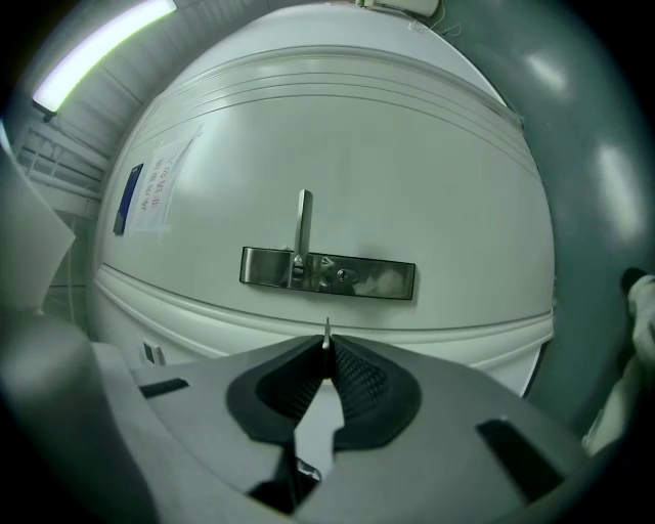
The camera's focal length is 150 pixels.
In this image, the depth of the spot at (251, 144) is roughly 29.4cm.
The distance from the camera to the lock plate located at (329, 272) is 26.2cm.
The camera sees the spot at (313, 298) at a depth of 27.2cm.
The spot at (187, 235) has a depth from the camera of 28.4cm.
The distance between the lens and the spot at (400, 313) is 26.8cm.
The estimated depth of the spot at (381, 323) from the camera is 26.7cm.
